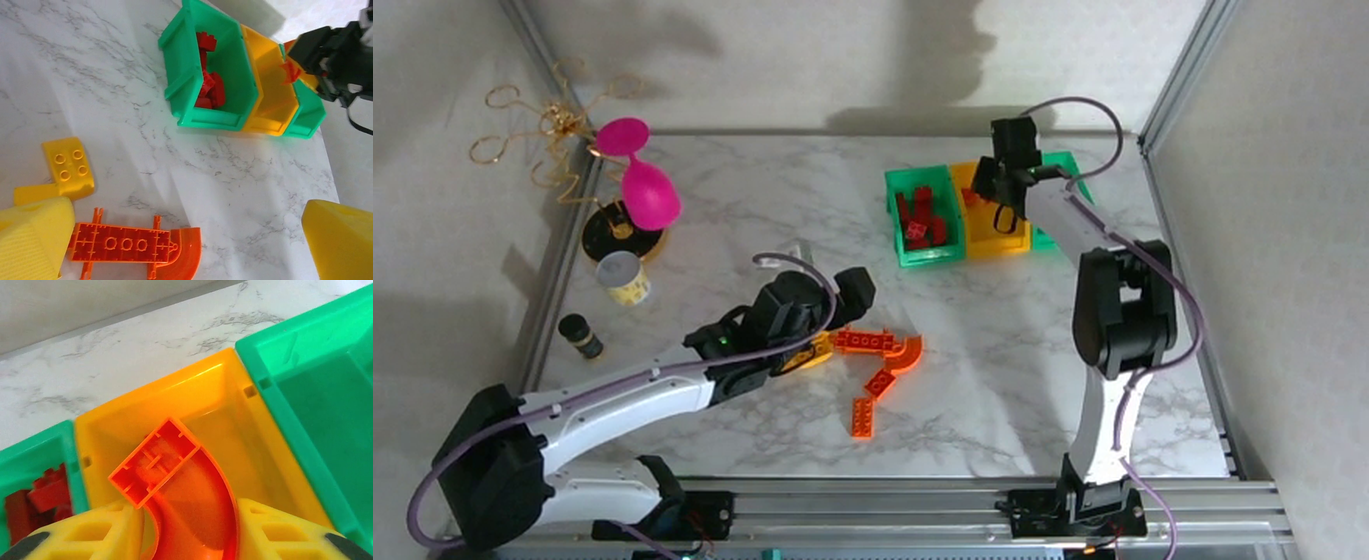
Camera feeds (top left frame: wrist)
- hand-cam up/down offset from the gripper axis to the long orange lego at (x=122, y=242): down 5 inches
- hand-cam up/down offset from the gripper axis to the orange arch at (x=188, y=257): down 7 inches
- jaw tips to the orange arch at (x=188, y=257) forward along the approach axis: 4 inches
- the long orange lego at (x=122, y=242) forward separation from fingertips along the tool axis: 3 inches
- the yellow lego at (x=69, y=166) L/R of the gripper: left
